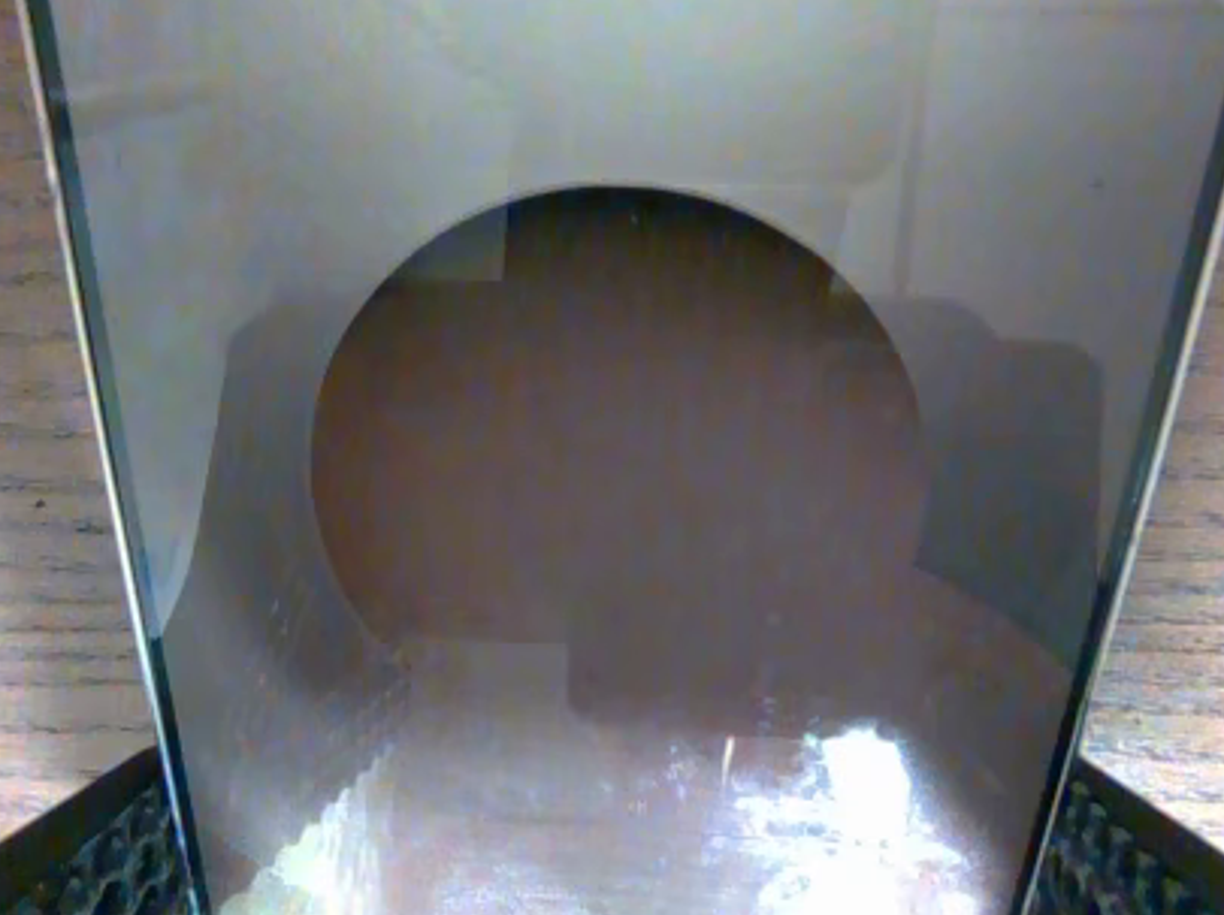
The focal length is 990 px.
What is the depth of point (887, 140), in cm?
6.1
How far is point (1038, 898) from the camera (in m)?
0.09
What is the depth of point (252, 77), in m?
0.06
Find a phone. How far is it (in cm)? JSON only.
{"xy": [642, 246], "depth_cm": 6.4}
